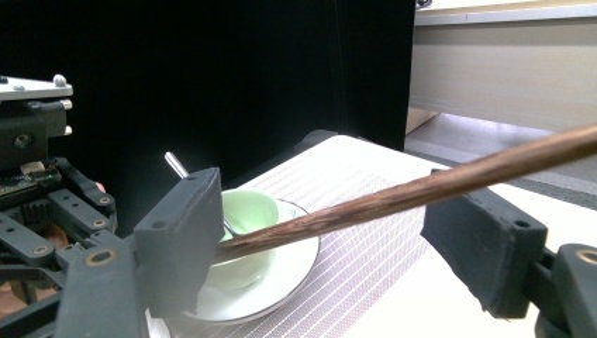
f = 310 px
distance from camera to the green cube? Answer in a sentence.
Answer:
I can't spot any green cube.
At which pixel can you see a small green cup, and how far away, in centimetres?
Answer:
x=254, y=210, 37.0 cm
